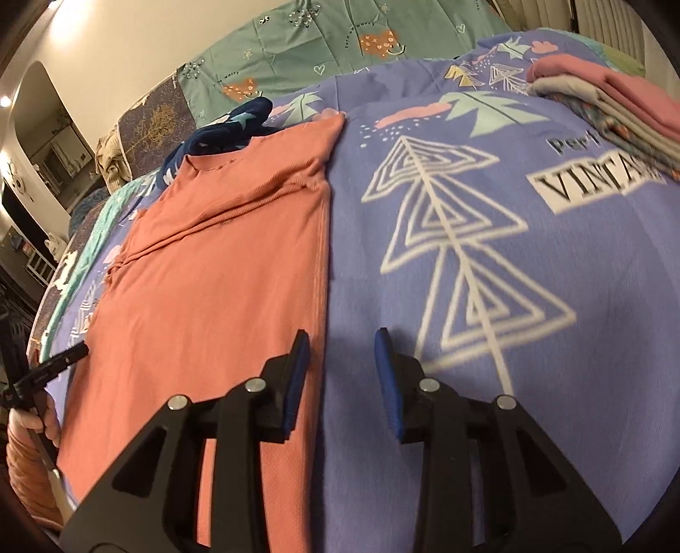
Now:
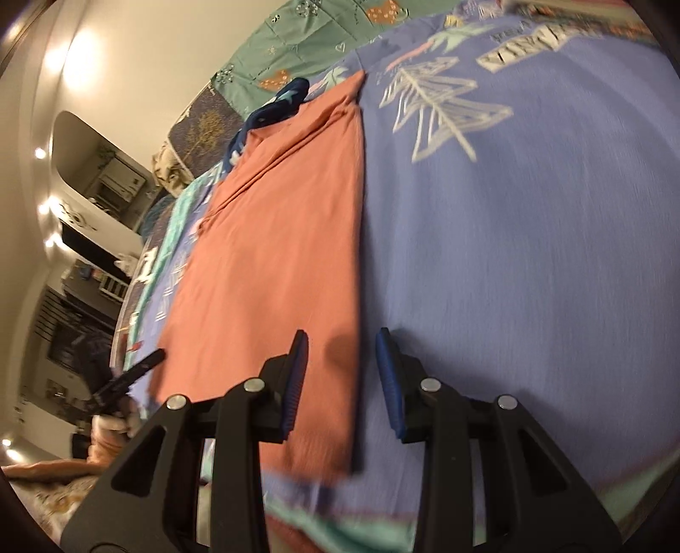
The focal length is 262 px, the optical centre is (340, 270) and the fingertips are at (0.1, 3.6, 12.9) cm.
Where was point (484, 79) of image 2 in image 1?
[539, 218]
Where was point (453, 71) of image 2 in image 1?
[491, 182]
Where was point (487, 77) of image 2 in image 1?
[544, 216]
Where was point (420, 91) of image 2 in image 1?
[435, 202]
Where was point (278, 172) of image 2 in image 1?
[204, 243]
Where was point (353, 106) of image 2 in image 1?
[321, 182]
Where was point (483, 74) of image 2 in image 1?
[538, 208]
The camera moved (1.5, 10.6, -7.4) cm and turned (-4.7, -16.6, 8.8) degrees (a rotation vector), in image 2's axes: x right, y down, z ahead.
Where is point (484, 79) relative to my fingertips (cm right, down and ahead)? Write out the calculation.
In image 1: (539, 218)
Lens distortion: large, but it has little effect on this depth
With the camera's turn undone = (539, 218) rotated by (4.7, 16.6, -8.8) degrees = (690, 124)
Shift in x = 690 - 484 = 206 px
Pixels from centre = 690 - 340 = 350 px
Depth = (focal length × move right - pixels from centre × move ahead) / shift = (262 × 1.5 - 350 × (-7.4)) / 206 = (393 - (-2590)) / 206 = 2983 / 206 = 14.5 cm
Right of the camera ≈ 11.7 cm
Down from the camera ≈ -15.5 cm
Offset = (right, down, depth) - fingertips = (11.7, -15.5, 14.5) - (0.1, 3.6, 12.9) = (11.6, -19.1, 1.6) cm
If I closed now, would that point be between the fingertips? no
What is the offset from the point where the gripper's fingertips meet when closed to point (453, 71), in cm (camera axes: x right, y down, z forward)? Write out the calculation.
In image 1: (491, 182)
Lens distortion: too large to triangulate
Depth by eye ≈ 18.1 cm
Right of the camera ≈ 11.0 cm
Down from the camera ≈ -19.2 cm
Offset = (right, down, depth) - fingertips = (11.0, -19.2, 18.1) - (0.1, 3.6, 12.9) = (10.9, -22.8, 5.2) cm
If I closed now, would that point be between the fingertips? no
